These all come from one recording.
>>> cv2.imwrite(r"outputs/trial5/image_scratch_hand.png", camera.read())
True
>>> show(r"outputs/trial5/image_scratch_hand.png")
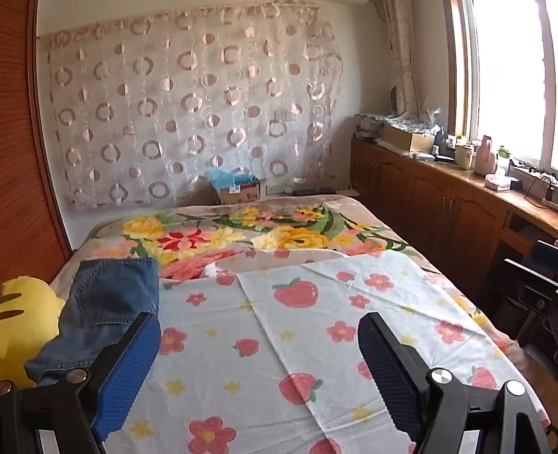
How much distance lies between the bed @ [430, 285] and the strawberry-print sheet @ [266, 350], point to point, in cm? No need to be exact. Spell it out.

Thirty-six centimetres

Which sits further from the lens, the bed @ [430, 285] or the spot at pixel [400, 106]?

The spot at pixel [400, 106]

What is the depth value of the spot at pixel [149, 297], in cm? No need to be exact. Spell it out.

Forty centimetres

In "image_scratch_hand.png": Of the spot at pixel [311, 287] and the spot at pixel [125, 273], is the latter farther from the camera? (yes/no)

No

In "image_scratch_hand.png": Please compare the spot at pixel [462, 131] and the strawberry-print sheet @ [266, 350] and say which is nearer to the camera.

The strawberry-print sheet @ [266, 350]

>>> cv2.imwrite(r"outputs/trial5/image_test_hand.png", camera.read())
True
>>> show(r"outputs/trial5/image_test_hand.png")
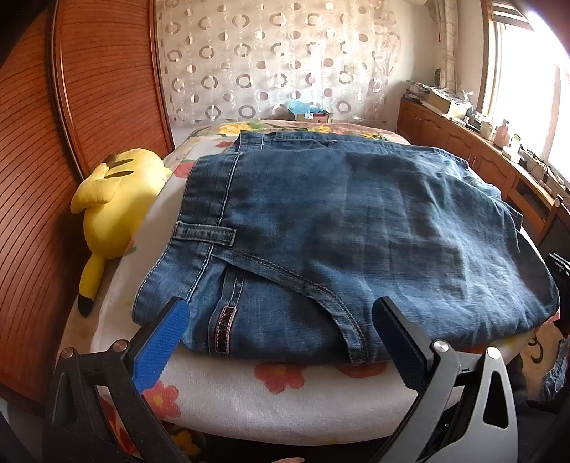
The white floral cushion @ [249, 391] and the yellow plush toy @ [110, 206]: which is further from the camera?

The yellow plush toy

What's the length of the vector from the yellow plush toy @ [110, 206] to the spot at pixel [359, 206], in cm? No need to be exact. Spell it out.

Forty-eight centimetres

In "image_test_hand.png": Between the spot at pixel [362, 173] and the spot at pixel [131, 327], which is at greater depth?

The spot at pixel [362, 173]

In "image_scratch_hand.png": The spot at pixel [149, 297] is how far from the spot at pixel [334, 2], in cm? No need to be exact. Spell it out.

Two hundred fifty-one centimetres

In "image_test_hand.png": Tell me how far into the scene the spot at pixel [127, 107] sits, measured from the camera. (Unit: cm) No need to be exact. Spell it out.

Sixty-five centimetres

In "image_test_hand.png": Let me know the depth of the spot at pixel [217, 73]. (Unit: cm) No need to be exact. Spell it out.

One hundred fifty-four centimetres

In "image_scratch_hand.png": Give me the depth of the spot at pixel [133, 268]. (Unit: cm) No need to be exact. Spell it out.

Forty-two centimetres

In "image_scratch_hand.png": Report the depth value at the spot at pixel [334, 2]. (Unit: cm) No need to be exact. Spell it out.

One hundred eighty-three centimetres

